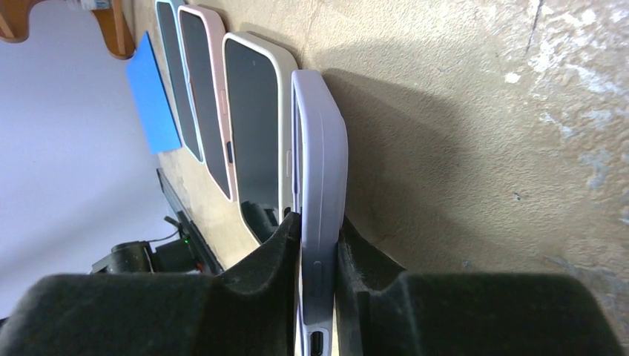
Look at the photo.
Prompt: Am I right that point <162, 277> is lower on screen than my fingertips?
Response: Yes.

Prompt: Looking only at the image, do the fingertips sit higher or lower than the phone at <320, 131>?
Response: Lower.

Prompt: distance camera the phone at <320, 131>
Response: 8.8 cm.

